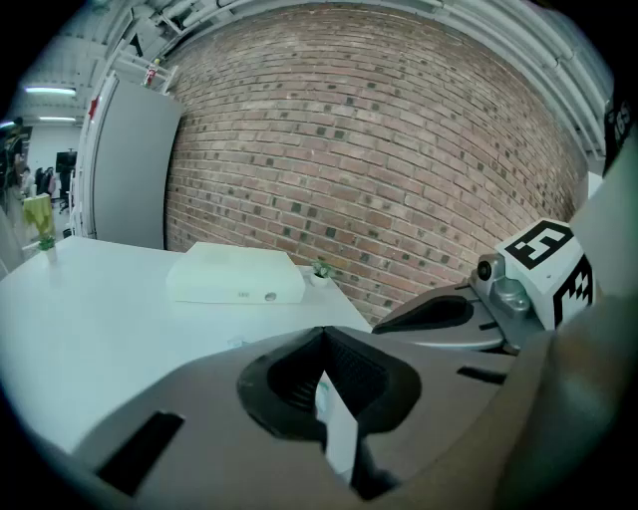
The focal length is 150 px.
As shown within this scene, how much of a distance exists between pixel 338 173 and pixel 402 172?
0.872 feet

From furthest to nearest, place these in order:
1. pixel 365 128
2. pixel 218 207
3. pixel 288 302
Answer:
pixel 218 207, pixel 365 128, pixel 288 302

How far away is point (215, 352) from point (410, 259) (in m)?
0.733

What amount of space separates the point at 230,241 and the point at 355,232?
67.4 cm

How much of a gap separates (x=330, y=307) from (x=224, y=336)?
28.8 cm

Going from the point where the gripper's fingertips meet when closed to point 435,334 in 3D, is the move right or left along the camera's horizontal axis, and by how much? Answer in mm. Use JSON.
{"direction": "right", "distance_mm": 82}

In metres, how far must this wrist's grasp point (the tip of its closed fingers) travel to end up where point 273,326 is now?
0.252

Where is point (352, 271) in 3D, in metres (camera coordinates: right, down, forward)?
(0.152, 0.083, 0.684)

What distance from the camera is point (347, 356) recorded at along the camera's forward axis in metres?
0.077

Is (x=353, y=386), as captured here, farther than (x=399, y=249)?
No

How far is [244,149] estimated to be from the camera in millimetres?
626

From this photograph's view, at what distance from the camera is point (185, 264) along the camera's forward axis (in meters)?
0.292

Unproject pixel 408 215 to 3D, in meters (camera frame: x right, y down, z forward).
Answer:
(0.373, -0.160, 0.570)

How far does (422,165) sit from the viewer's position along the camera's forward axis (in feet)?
1.645

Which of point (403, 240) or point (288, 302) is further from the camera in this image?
point (403, 240)

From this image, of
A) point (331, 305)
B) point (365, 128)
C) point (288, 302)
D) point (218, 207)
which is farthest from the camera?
point (218, 207)

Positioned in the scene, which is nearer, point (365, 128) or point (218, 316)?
point (218, 316)

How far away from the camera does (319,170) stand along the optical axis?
1.950ft

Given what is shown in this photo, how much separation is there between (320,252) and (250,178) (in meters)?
0.503

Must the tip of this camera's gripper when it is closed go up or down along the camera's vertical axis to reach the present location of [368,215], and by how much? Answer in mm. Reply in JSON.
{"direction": "up", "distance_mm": 213}

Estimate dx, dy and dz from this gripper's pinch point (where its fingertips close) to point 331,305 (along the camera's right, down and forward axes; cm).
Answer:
(2.8, 10.6, 33.6)

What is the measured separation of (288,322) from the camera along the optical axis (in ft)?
1.092

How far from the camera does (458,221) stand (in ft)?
1.720

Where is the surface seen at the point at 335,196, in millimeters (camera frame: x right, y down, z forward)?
(67, -241, 612)

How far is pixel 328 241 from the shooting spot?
67.1 centimetres

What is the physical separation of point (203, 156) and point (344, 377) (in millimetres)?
1141

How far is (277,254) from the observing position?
530 millimetres
